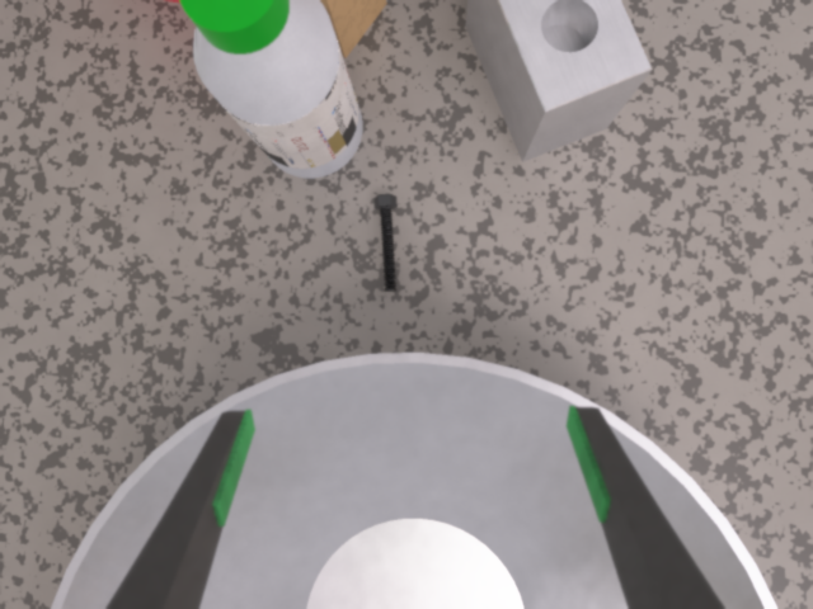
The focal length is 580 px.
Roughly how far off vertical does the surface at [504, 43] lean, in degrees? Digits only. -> 0
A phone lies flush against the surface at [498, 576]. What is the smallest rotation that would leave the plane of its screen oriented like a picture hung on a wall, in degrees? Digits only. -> 90
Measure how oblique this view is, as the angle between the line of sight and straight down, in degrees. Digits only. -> 5
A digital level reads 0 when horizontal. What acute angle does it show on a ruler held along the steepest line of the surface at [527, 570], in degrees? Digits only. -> 41
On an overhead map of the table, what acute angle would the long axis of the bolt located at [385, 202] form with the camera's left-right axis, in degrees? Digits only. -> 87
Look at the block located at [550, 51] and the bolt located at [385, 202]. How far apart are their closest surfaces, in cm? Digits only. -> 6.1
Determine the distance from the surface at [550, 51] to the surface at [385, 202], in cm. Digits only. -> 9.3
